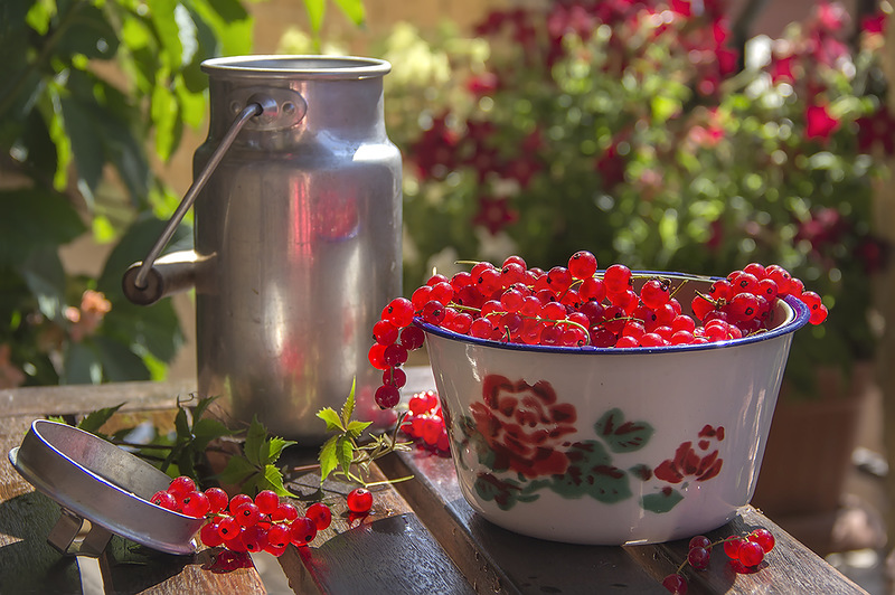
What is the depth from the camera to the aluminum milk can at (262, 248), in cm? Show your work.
Opposite edges: (286, 55), (286, 439)
Actual span parallel to the image plane ~ 17.2 cm
Span in pixels = 439 - 55 = 384 px
Focal length ~ 2160 px
Depth = focal length * actual span / span in pixels = 2160 * 17.2 / 384 = 96.8 cm
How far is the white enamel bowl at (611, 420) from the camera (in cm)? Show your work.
Opposite edges: (426, 347), (808, 322)
Actual span parallel to the image plane ~ 15.3 cm
Span in pixels = sqrt((808 - 426)**2 + (347 - 322)**2) = 383 px
Depth = focal length * actual span / span in pixels = 2160 * 15.3 / 383 = 86.3 cm
